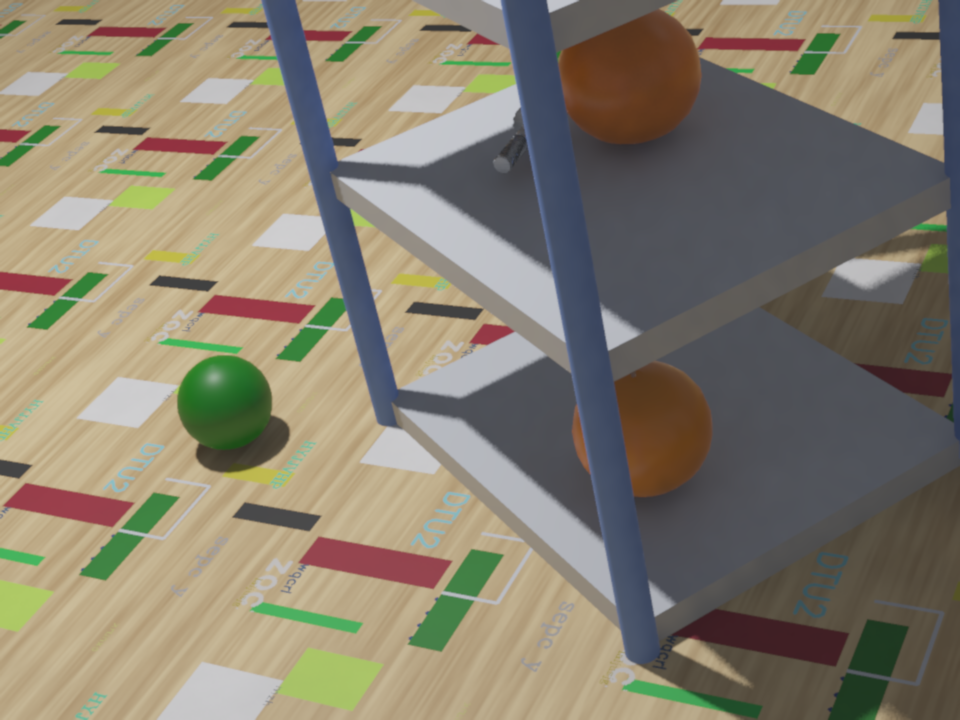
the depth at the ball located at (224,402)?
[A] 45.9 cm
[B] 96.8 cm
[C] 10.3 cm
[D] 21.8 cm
B

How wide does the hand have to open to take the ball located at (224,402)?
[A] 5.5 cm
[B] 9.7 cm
A

